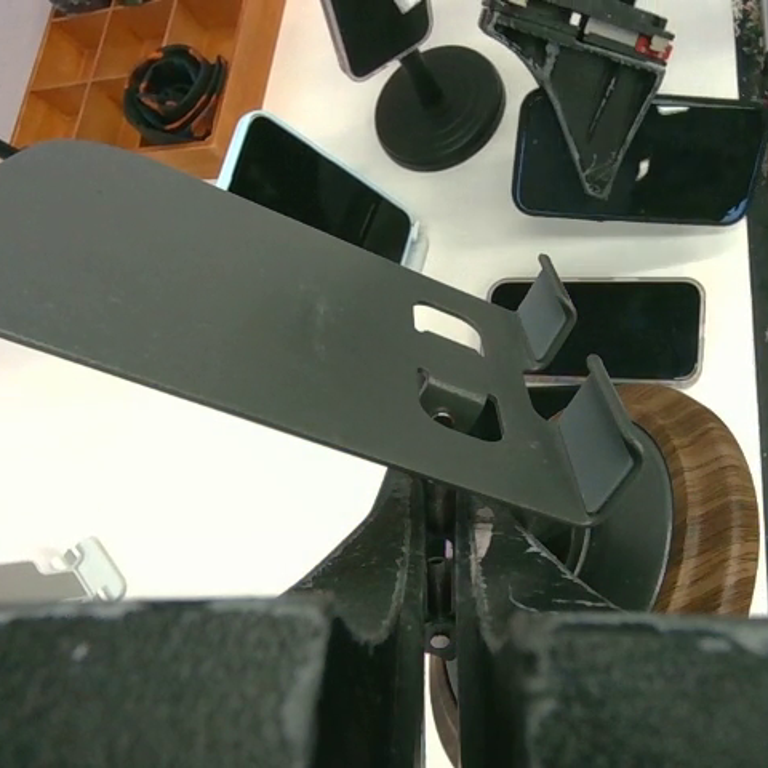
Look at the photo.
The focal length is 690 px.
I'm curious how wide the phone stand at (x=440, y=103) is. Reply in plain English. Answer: Side to side, the width of the phone stand at (x=440, y=103) is about 4.3 inches.
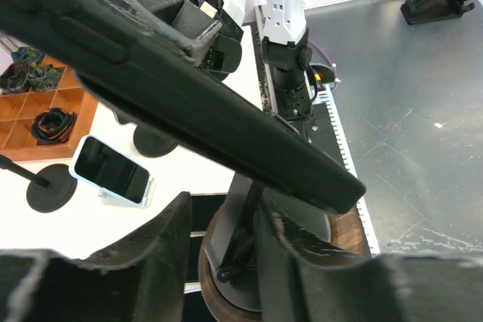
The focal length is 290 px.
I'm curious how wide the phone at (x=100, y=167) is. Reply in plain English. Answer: Side to side, the width of the phone at (x=100, y=167) is about 2.9 inches.
